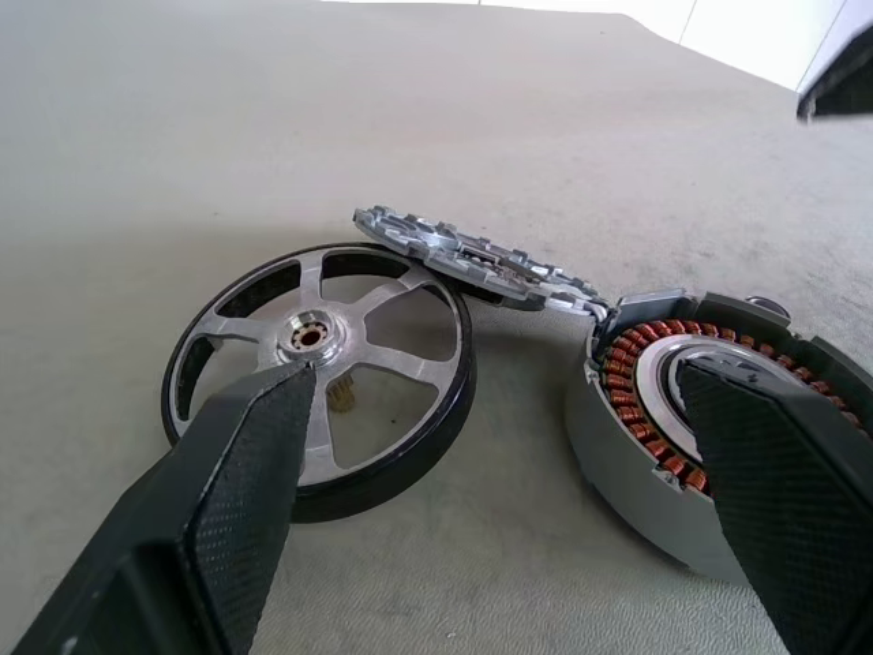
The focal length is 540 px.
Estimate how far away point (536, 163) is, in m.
0.317
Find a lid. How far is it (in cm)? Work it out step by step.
Position in the image: (528, 285)
Endpoints: (361, 208), (603, 319)
Apparent span = sqrt((603 - 361)^2 + (319 - 208)^2) = 266 px
Physical span ≈ 8.4 cm
Depth = focal length * physical span / apparent span = 540 * 8.4 / 266 = 17.1 cm
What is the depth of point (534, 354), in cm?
18.6
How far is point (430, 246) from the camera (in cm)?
15.6
